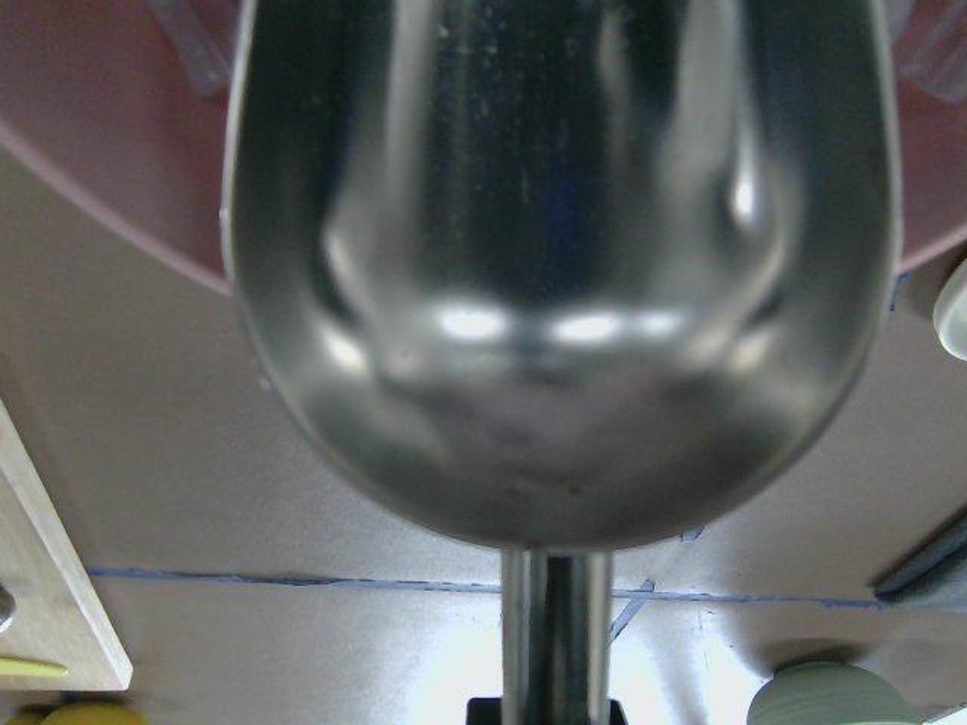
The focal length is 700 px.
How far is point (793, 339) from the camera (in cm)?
10.4
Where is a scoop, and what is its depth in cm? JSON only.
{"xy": [559, 252], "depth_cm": 9.5}
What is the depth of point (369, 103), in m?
0.094
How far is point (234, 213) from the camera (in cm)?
10.3
